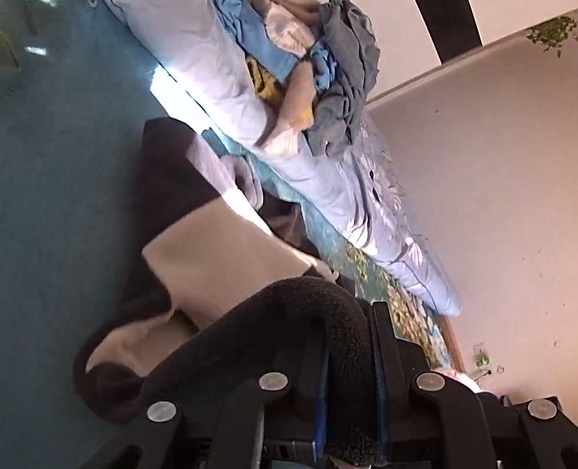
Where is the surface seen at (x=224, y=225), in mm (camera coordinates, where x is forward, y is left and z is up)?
(261, 47, 6)

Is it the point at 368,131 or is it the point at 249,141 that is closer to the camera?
the point at 249,141

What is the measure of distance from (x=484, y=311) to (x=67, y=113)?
255.0 centimetres

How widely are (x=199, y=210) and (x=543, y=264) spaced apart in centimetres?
257.8

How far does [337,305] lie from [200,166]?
0.215 metres

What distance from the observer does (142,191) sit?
283 mm

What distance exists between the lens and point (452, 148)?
2913 mm

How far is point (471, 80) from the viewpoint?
10.181ft

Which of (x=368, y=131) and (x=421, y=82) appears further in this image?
(x=421, y=82)

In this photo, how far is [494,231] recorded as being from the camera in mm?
2391

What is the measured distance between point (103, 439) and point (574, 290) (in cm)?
264.2

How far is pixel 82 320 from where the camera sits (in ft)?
0.676

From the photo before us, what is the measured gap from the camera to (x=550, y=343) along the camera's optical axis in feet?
6.048

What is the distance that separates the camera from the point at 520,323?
2021mm

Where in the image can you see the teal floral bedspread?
[15, 154]

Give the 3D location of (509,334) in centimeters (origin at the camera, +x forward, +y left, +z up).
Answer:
(203.8, -143.4, -69.6)

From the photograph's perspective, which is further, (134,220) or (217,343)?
(134,220)

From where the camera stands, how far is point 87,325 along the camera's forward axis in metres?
0.208
